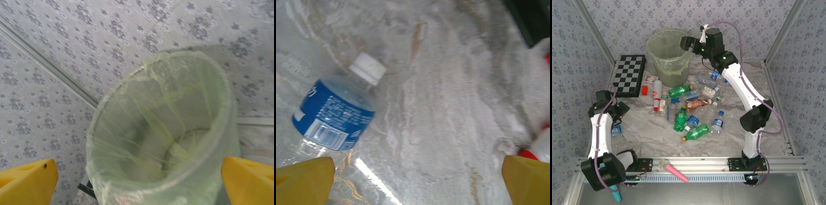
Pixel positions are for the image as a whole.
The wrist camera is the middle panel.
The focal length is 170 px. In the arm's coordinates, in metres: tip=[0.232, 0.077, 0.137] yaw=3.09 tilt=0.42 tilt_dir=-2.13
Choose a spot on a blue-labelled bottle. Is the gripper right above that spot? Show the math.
Blue-labelled bottle: pixel (336, 115)
Going straight down, the gripper lands at: (396, 122)
Gap right in the image ≈ -0.056 m
Gap up in the image ≈ 0.020 m
Image right, in the arm's axes = (cos(yaw), sin(yaw)) = (cos(3.09), sin(3.09)) = (-0.999, 0.052)
Image up, in the arm's axes = (-sin(yaw), cos(yaw)) = (-0.052, -0.999)
Move = gap right · image right + gap up · image up = -0.056 · (-0.999, 0.052) + 0.020 · (-0.052, -0.999) = (0.055, -0.023) m
New position = tip + move = (0.232, 0.077) + (0.055, -0.023) = (0.287, 0.054) m
Length of the move = √(0.055² + (-0.023)²) = 0.060 m
Lined up (within 0.02 m)? 0.060 ≥ 0.02, so no
